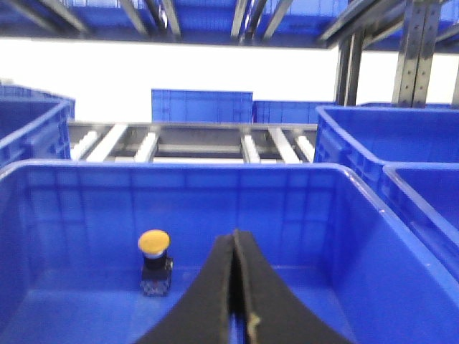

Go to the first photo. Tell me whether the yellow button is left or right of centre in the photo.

Left.

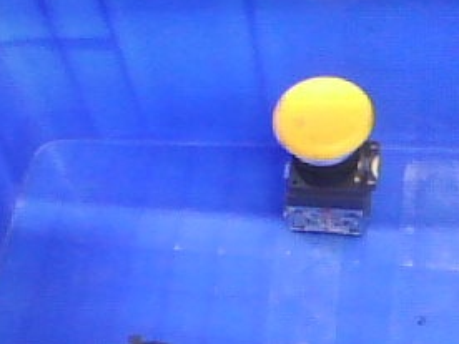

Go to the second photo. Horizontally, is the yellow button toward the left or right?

Right.

